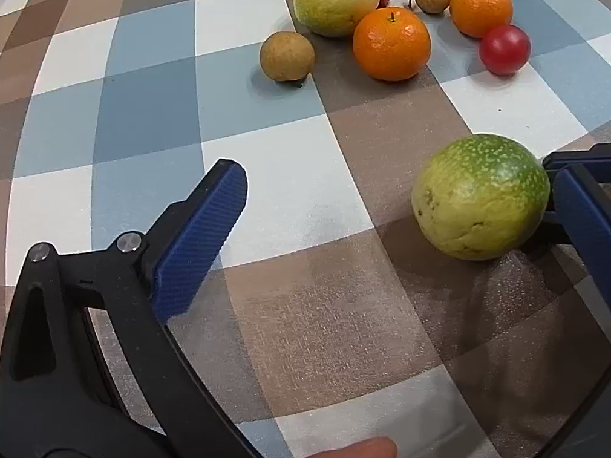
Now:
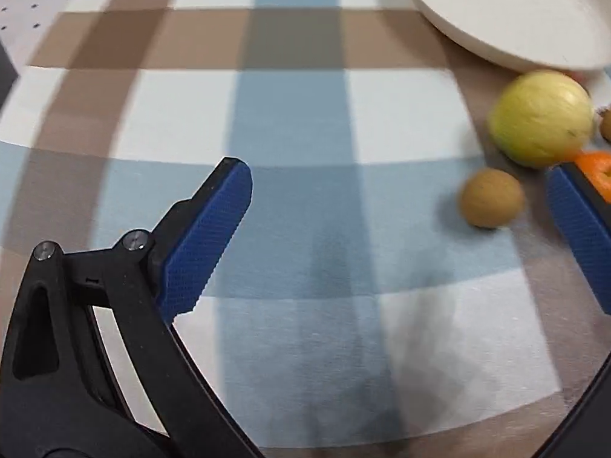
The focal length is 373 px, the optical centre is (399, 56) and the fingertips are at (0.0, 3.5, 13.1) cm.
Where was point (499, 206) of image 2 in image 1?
[284, 55]
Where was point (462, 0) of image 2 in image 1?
out of view
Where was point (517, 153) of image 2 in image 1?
[318, 24]
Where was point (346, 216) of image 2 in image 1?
[181, 92]
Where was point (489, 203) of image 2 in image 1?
[274, 53]
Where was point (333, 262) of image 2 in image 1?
[168, 125]
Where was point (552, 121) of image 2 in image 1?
out of view
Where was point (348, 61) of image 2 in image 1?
out of view
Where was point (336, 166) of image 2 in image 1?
[178, 60]
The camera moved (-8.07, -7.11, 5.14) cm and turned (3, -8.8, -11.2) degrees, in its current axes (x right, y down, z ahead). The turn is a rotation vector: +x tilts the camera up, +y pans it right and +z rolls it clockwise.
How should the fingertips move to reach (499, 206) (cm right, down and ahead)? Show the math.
In image 1: (284, 55)
Lens distortion: too large to triangulate
Depth by eye: about 16.2 cm
Right of the camera: about 4.7 cm
Down from the camera: about 7.1 cm
From the fingertips = (right, down, depth) - fingertips = (4.7, 7.1, 16.2) - (0.0, 3.5, 13.1) = (4.7, 3.6, 3.1) cm
If I closed now, would that point be between the fingertips? no
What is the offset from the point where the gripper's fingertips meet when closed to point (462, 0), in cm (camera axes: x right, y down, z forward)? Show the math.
In image 1: out of view, so can't triangulate
Depth by eye: about 33.3 cm
Right of the camera = (x - centre x) * depth / focal length = (462 - 399) * 33.3 / 373 = 5.6 cm
Down from the camera = (y - centre y) * depth / focal length = (0 - 56) * 33.3 / 373 = -5.0 cm
From the fingertips = (right, down, depth) - fingertips = (5.6, -5.0, 33.3) - (0.0, 3.5, 13.1) = (5.6, -8.5, 20.2) cm
If I closed now, would that point be between the fingertips? no
